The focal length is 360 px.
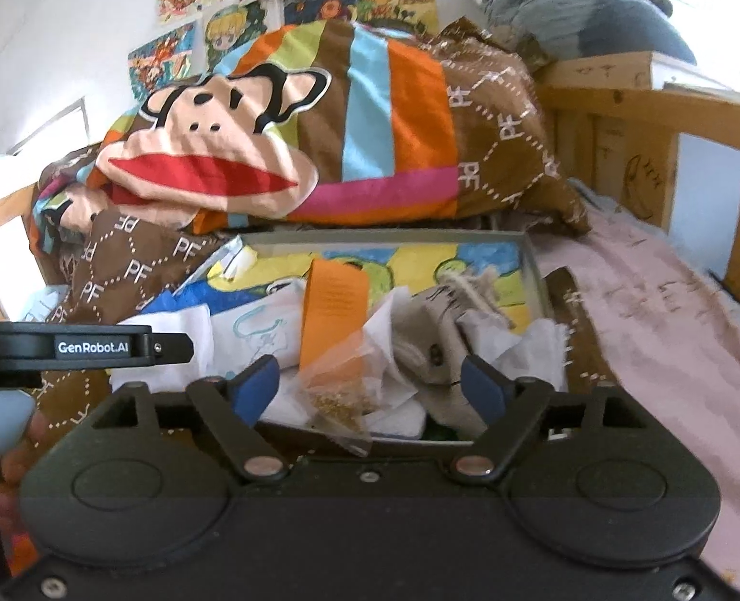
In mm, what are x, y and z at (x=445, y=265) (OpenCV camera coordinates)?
(76, -35, 358)

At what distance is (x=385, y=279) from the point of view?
13.72 inches

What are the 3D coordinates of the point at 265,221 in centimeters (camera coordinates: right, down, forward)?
(-13.1, -9.8, 43.4)

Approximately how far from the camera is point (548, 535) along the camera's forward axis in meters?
0.04

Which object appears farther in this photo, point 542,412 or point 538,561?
point 542,412

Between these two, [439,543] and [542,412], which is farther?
[542,412]

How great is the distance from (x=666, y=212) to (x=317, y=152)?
1.769 feet

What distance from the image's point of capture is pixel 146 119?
1.290 feet

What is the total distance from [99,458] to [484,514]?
69 mm

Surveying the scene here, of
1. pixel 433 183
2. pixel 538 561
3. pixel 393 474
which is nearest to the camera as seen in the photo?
pixel 538 561

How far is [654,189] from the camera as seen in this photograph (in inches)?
17.46

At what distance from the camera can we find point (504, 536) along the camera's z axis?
41mm

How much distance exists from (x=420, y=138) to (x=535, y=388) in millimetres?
367

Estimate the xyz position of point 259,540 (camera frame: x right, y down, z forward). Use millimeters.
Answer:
(-16, 34, 41)

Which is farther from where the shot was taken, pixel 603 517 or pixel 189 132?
pixel 189 132

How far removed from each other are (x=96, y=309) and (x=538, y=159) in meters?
0.50

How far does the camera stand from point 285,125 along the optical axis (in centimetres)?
39.7

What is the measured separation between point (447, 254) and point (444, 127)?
0.15 meters

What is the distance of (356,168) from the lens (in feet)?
1.30

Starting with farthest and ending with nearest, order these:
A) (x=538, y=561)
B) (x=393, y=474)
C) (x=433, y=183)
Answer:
(x=433, y=183), (x=393, y=474), (x=538, y=561)

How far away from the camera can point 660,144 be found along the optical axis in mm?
398

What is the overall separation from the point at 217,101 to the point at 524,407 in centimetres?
49.9

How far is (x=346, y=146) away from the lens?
0.40 meters
